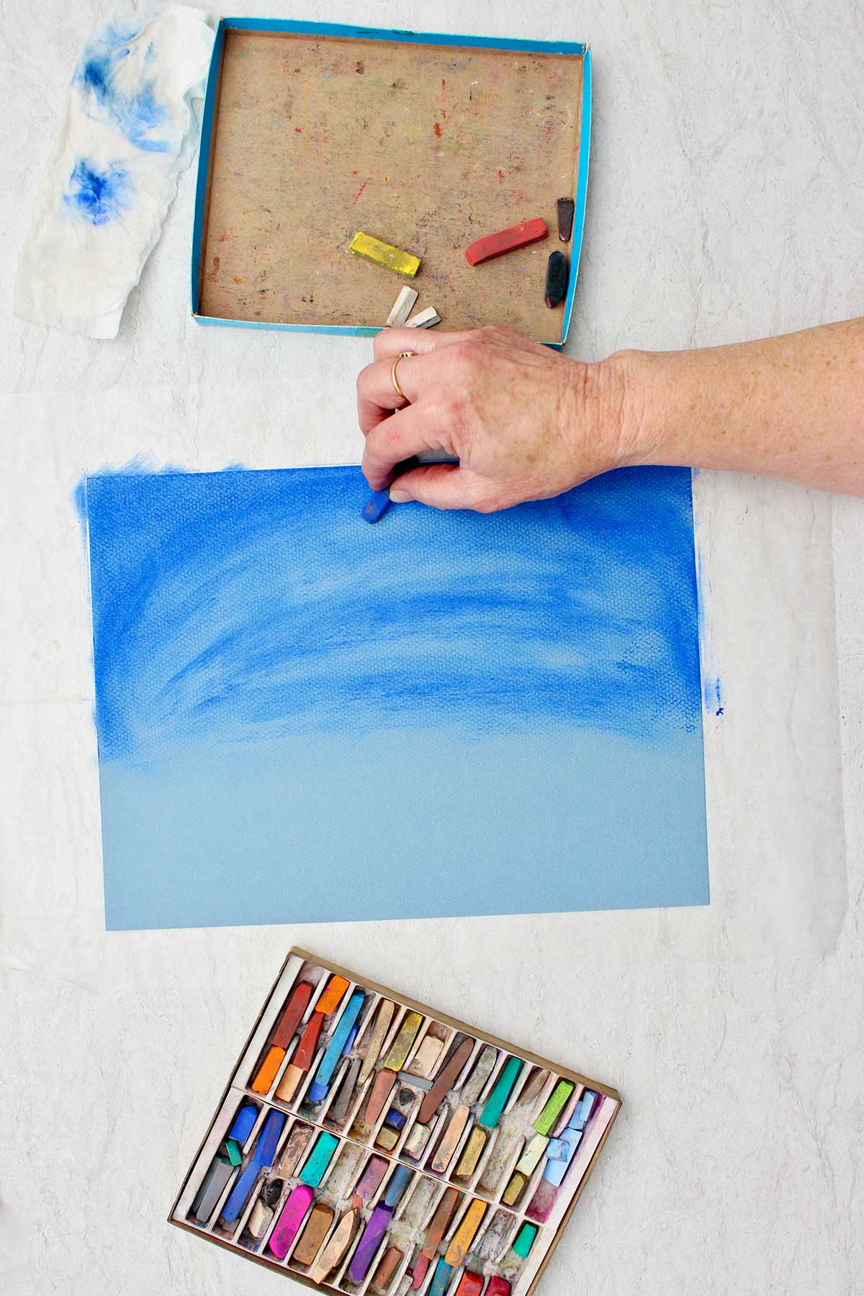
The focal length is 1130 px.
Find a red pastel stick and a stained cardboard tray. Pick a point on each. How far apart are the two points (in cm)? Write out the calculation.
Red pastel stick: pixel (505, 241), depth ≈ 57.3 cm
Stained cardboard tray: pixel (382, 174), depth ≈ 57.9 cm
Offset in the image plane ≈ 7.3 cm
Depth offset = 57.9 − 57.3 = 0.6 cm
Distance = √(offset in the image plane² + depth offset²) = √(7.3² + 0.6²) = 7.3 cm
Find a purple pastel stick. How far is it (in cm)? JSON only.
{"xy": [369, 1243], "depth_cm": 58.0}
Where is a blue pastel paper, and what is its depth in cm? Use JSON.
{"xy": [392, 701], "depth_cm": 58.5}
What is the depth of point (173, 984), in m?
0.596
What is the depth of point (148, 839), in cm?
58.8
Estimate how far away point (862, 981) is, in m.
0.608
